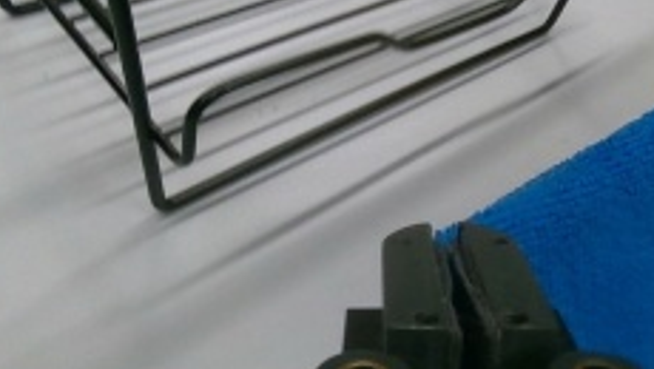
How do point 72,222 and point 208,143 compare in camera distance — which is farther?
point 208,143

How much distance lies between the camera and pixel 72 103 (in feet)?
0.718

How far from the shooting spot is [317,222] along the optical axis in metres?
0.201

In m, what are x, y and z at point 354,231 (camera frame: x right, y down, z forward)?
(0.009, 0.016, 0.200)

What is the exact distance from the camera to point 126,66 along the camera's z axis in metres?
0.146

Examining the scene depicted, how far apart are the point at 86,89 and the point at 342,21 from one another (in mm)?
107

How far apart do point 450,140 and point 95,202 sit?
125 millimetres

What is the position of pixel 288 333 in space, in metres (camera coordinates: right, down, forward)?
(-0.011, 0.043, 0.175)

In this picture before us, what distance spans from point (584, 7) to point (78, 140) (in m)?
0.241

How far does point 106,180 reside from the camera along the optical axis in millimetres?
201

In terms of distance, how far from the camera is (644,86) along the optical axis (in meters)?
0.272

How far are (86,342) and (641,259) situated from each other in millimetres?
150

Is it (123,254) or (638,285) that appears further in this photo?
(123,254)

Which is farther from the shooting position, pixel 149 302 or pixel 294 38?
pixel 294 38

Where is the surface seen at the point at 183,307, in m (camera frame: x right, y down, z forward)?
(-0.040, 0.035, 0.176)

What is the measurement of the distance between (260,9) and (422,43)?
0.069 m

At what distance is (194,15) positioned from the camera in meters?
0.257

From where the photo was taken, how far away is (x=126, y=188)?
199mm

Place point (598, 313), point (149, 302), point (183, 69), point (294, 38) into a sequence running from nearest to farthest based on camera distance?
point (598, 313)
point (149, 302)
point (183, 69)
point (294, 38)

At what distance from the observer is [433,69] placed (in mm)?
257

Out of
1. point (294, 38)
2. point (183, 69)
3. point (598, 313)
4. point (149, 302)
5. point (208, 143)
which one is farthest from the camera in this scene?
point (294, 38)

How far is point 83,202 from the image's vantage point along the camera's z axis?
19.4 centimetres
